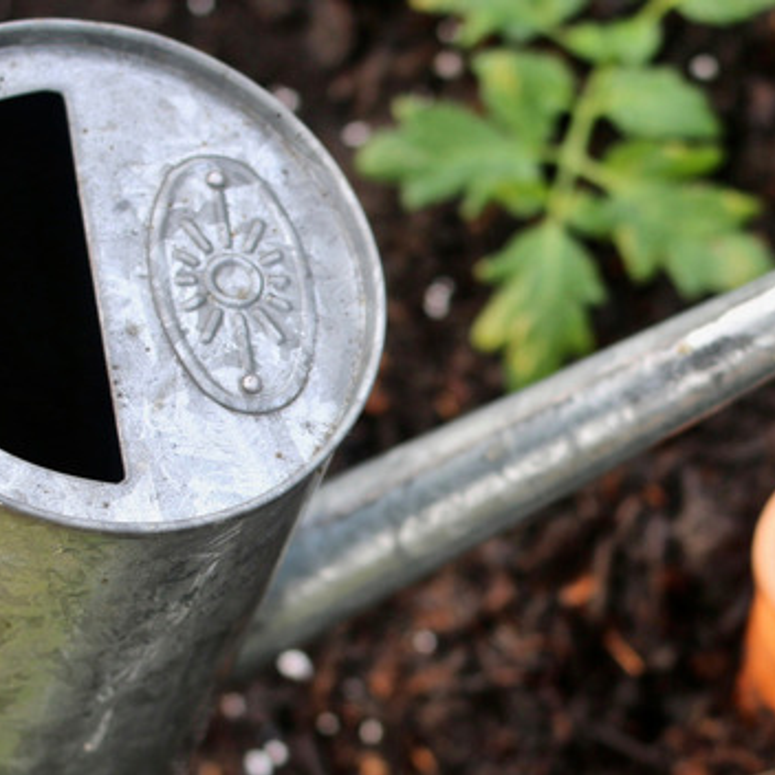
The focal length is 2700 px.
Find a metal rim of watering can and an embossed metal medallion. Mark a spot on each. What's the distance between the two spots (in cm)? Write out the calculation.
Metal rim of watering can: at (119, 298), depth ≈ 60.3 cm
Embossed metal medallion: at (232, 285), depth ≈ 61.2 cm
Gap in the image plane ≈ 2.4 cm
Depth gap = 61.2 - 60.3 = 0.9 cm
Total distance = √(gap in the image plane² + depth gap²) = √(2.4² + 0.9²) = 2.6 cm
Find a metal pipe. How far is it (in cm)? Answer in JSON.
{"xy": [551, 443], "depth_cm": 67.7}
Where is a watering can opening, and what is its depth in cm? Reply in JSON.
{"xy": [3, 287], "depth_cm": 66.2}
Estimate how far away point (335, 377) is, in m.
0.615
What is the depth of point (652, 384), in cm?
65.9
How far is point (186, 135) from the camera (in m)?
0.624
